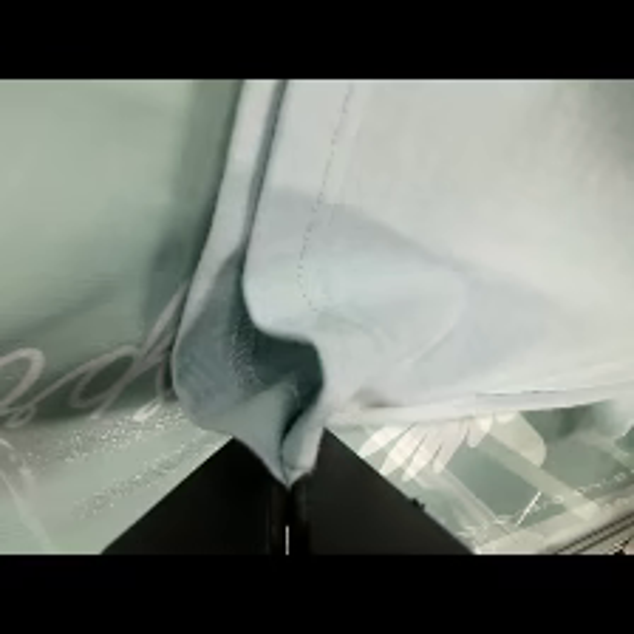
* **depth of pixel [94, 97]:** 4 inches.
